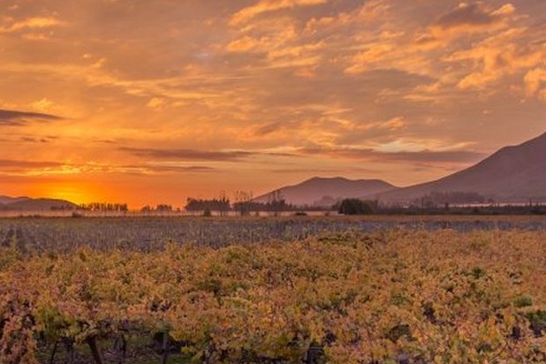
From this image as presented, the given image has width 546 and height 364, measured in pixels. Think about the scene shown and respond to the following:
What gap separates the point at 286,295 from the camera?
1415 cm

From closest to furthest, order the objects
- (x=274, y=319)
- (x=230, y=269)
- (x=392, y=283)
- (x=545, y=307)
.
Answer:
(x=274, y=319), (x=545, y=307), (x=392, y=283), (x=230, y=269)

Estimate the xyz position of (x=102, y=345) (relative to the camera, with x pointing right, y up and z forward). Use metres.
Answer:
(-5.02, -4.81, 18.39)

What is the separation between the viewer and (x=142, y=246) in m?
52.4

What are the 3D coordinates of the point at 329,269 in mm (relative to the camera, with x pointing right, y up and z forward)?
(1899, -2953, 21477)

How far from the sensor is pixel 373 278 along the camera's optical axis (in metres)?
18.2

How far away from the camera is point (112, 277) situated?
1699cm

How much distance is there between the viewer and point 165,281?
740 inches

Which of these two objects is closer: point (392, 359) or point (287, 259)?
point (392, 359)

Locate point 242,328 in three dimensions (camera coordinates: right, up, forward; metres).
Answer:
(-0.53, -2.54, 10.95)

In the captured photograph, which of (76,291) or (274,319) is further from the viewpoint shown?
(76,291)

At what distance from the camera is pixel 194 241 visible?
5386 cm

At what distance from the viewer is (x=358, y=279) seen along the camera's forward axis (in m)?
18.3

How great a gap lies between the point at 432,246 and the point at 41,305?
2357 cm

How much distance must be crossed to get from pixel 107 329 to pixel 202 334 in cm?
306

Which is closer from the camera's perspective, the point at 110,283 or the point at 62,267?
the point at 110,283

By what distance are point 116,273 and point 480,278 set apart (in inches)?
416

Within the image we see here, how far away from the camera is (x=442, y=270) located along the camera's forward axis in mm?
19897

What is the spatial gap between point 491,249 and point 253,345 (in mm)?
23359

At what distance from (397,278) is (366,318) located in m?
8.69

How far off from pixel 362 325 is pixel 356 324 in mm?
233

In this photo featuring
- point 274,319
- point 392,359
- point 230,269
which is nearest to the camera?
point 392,359

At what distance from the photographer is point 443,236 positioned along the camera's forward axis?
134 ft
